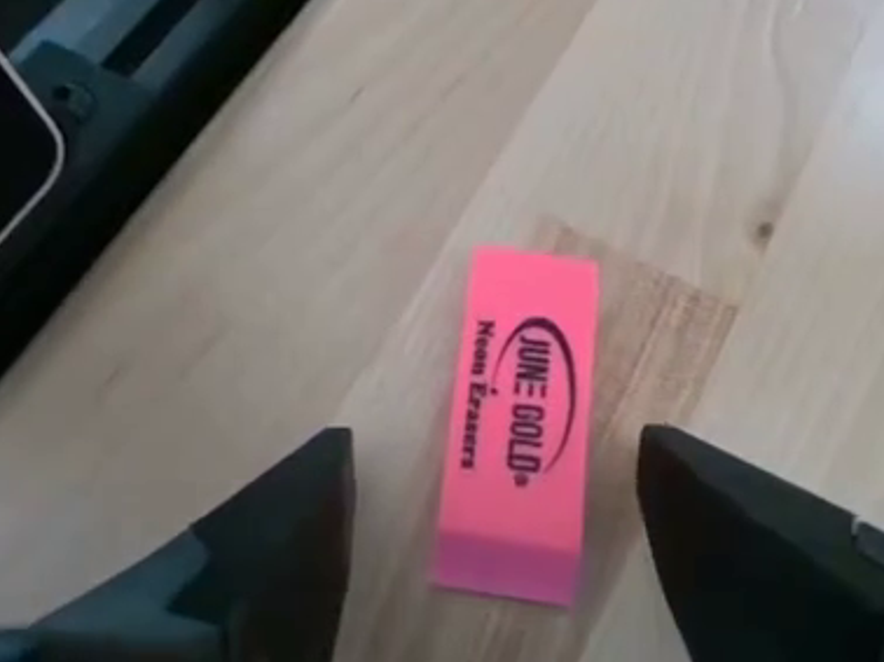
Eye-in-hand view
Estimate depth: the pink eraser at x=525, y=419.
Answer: approximately 4.2 in
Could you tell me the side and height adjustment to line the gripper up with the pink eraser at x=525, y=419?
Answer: 0.1 in to the right, 0.3 in up
